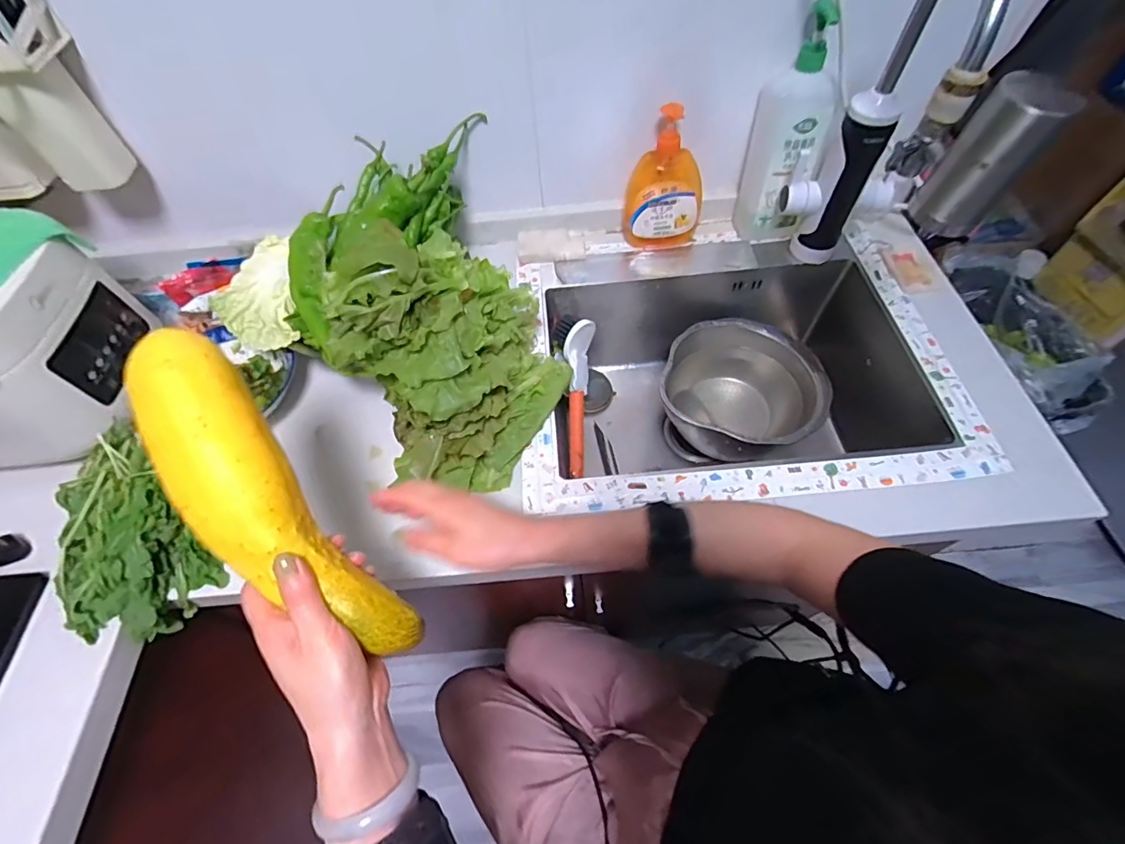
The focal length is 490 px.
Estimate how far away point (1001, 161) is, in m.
0.373
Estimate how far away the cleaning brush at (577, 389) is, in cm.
71.8
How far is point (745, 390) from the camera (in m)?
0.701
